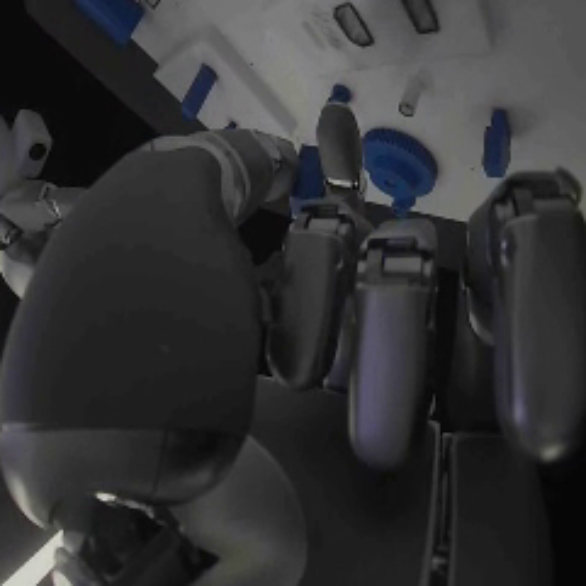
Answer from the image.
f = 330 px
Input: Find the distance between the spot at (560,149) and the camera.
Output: 134mm
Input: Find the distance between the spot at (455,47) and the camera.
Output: 114mm
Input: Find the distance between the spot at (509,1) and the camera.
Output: 89mm
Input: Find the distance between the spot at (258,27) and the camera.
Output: 180mm
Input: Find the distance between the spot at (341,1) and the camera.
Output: 124mm
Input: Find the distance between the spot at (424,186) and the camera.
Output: 223mm
